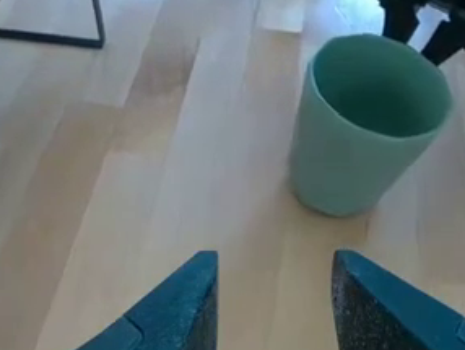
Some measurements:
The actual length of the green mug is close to 12.5 centimeters.
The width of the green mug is 8.0 centimeters.
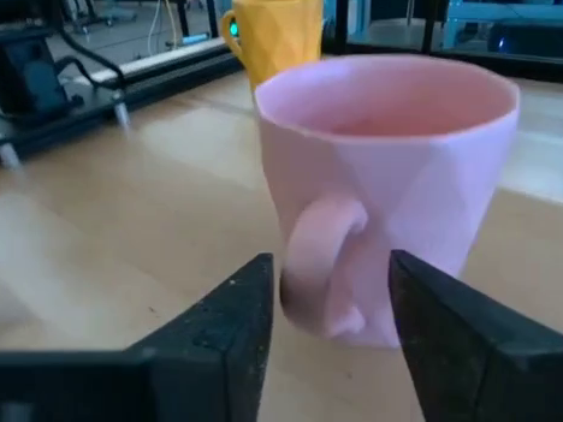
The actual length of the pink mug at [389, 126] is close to 10.9 centimeters.
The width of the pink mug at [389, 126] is 6.4 centimeters.
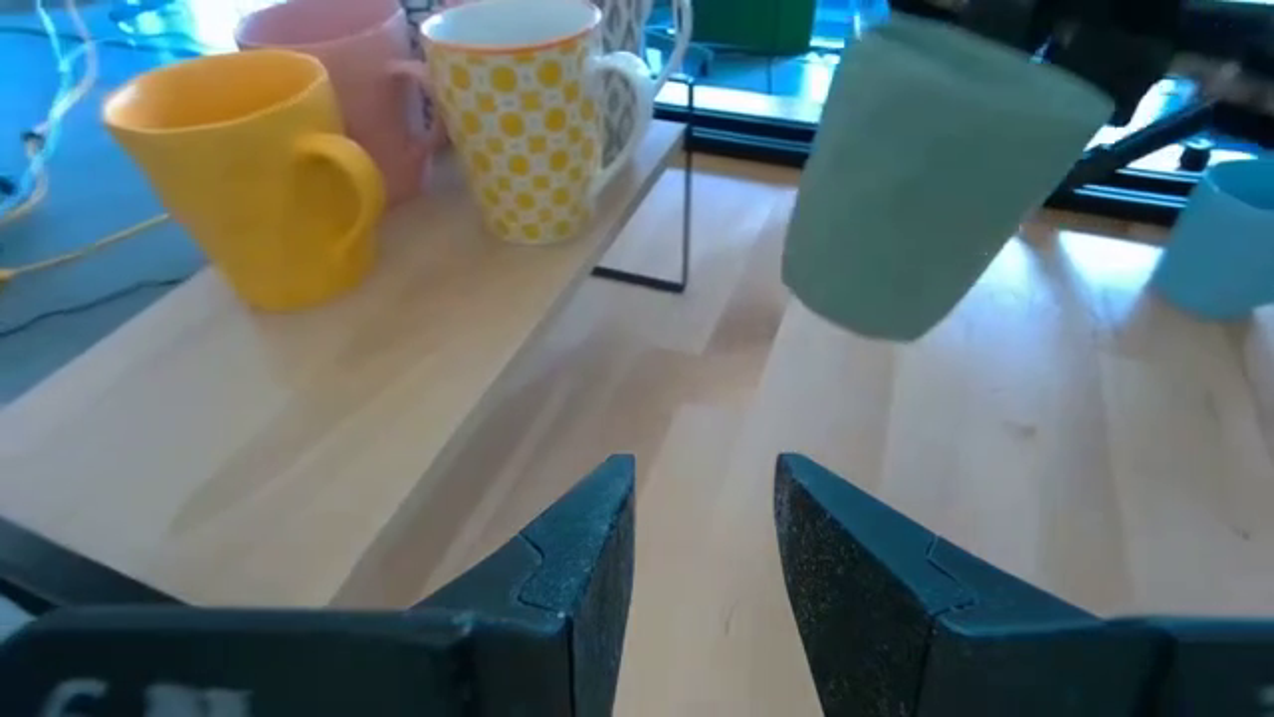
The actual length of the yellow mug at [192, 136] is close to 12.3 centimeters.
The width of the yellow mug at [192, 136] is 8.0 centimeters.
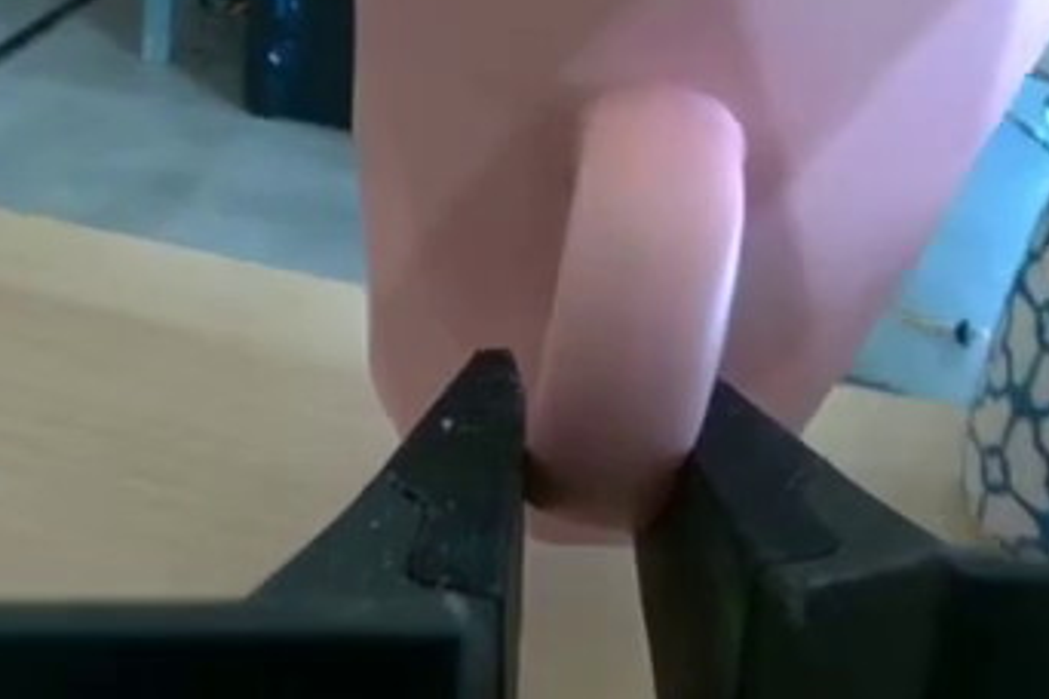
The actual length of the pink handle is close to 4.0 centimeters.
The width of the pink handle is 1.4 centimeters.
